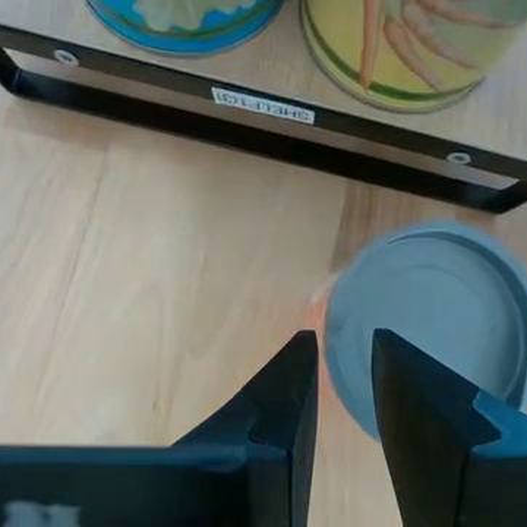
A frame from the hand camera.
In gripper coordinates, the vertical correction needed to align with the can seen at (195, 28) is 7.4 centimetres up.
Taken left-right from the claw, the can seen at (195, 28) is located 3.9 centimetres left.
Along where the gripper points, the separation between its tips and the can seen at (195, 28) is 5.2 centimetres.
